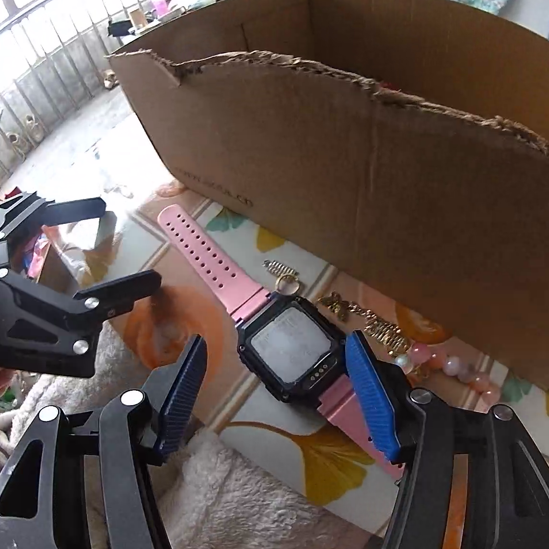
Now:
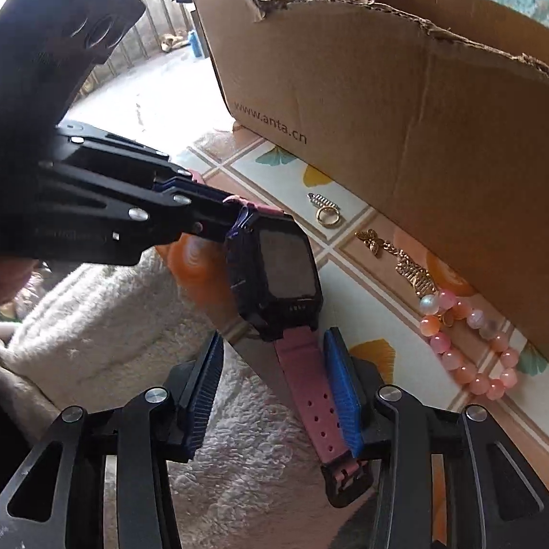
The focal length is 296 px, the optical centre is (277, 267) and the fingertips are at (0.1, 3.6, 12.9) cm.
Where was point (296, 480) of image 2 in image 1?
[305, 534]
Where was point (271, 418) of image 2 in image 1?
[269, 489]
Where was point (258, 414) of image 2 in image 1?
[257, 487]
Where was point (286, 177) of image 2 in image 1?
[238, 243]
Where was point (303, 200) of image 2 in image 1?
[260, 269]
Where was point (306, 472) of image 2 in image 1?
[311, 527]
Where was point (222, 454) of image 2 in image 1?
[233, 524]
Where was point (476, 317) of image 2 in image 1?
[453, 365]
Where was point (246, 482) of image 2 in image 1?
[260, 543]
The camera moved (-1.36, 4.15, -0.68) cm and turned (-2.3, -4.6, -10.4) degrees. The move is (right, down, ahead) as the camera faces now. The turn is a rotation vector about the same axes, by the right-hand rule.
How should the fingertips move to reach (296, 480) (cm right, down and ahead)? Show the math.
In image 1: (305, 534)
Lens distortion: too large to triangulate
Estimated depth: about 14.4 cm
Right of the camera: about 1.1 cm
Down from the camera: about 12.8 cm
From the fingertips = (right, down, depth) - fingertips = (1.1, 12.8, 14.4) - (0.1, 3.6, 12.9) = (1.0, 9.2, 1.5) cm
Between the fingers? no
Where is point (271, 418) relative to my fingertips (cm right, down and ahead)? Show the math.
In image 1: (269, 489)
Lens distortion: too large to triangulate
Estimated depth: about 16.3 cm
Right of the camera: about -0.3 cm
Down from the camera: about 9.2 cm
From the fingertips = (right, down, depth) - fingertips = (-0.3, 9.2, 16.3) - (0.1, 3.6, 12.9) = (-0.4, 5.6, 3.4) cm
Between the fingers? no
